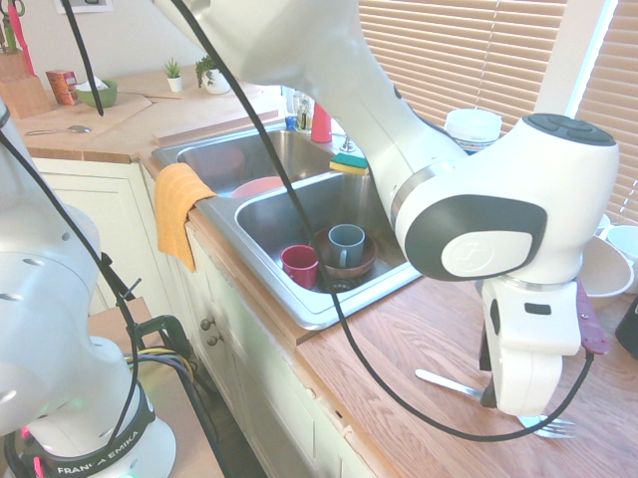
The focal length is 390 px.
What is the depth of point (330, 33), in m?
0.23
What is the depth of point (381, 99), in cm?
35.4
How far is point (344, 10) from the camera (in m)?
0.23
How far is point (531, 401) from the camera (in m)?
0.35
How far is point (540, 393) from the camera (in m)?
0.35
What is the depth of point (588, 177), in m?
0.29
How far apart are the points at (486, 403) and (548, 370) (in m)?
0.14
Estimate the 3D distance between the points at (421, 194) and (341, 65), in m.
0.12
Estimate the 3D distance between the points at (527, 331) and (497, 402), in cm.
8.5
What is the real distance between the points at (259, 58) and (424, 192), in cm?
16.0
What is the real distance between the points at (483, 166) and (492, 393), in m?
0.27
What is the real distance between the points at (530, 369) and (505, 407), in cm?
5.1
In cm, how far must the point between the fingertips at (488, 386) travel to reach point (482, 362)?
3.3
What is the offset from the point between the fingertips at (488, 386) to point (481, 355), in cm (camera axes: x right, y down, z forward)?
-0.2, -3.6, 1.6
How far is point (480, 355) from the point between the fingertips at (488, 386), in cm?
4.0
